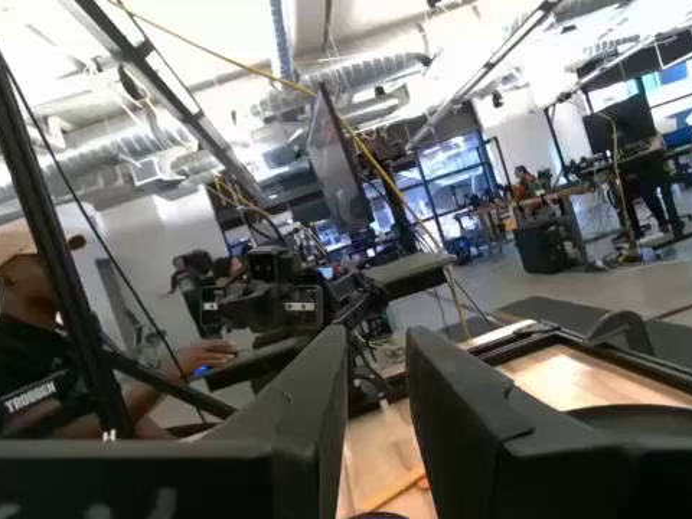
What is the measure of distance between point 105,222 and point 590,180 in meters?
4.967

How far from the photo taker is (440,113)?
5.348 metres

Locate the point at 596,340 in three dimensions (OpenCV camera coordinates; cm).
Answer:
(36.8, 12.0, 68.8)

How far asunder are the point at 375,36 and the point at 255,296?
162.63 inches

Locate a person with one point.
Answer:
[25,362]

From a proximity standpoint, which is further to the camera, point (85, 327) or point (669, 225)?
point (669, 225)

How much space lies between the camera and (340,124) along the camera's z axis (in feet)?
3.836

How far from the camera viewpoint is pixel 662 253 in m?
3.990

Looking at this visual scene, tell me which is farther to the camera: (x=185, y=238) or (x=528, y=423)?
(x=185, y=238)

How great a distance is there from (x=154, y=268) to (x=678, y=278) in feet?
15.866

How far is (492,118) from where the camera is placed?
17.512ft

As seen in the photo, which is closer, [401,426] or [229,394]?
[401,426]

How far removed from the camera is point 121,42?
6.601 feet

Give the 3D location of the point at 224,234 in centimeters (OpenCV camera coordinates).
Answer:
(-139.6, -28.8, 529.9)

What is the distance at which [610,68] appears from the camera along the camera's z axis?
502.6cm

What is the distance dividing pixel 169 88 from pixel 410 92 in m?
3.309

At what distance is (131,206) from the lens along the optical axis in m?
5.217

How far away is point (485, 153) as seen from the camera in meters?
5.303
